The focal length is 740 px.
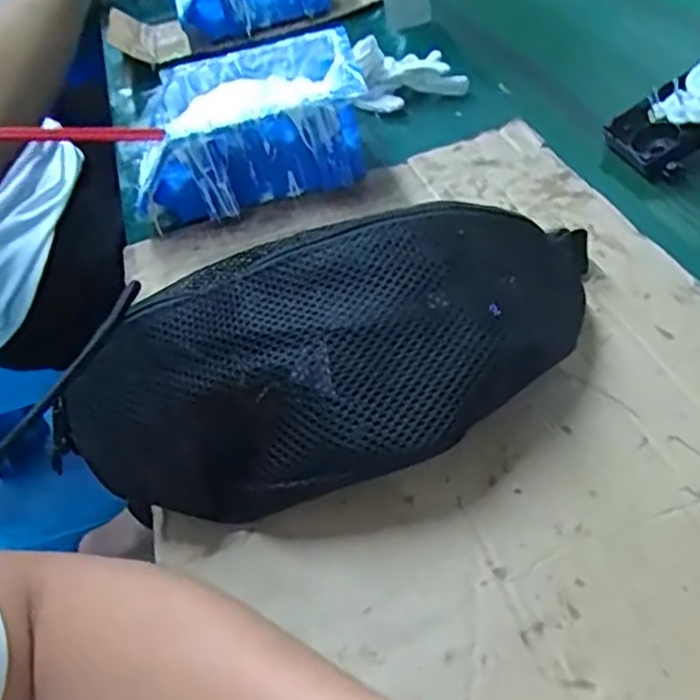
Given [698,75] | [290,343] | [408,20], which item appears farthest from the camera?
[408,20]

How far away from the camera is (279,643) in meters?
0.261

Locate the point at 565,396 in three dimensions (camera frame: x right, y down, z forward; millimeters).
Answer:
(111, 24, 380)

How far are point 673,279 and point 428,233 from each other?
0.557ft

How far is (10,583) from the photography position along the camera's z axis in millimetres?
281

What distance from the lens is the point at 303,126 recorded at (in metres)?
0.508

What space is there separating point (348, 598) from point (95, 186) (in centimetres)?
70.3

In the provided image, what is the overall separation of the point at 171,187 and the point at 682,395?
14.67 inches

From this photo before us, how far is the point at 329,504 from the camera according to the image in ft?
1.157

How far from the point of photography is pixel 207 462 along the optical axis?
349 mm

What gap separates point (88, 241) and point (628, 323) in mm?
649

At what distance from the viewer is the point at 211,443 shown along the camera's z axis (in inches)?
13.56

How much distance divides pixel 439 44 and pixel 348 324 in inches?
17.45

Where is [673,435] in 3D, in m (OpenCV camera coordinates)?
(0.156, 0.041, 0.355)

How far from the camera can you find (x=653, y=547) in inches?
12.43

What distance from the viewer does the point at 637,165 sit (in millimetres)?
526

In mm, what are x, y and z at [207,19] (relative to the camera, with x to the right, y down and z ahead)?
(-166, -383, 853)

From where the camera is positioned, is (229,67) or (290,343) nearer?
(290,343)

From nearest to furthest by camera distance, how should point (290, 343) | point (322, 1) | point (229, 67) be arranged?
point (290, 343), point (229, 67), point (322, 1)

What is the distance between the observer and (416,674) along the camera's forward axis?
11.54 inches

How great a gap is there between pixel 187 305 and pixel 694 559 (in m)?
0.257

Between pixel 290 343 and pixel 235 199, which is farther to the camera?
pixel 235 199

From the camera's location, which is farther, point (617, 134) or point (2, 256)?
point (2, 256)
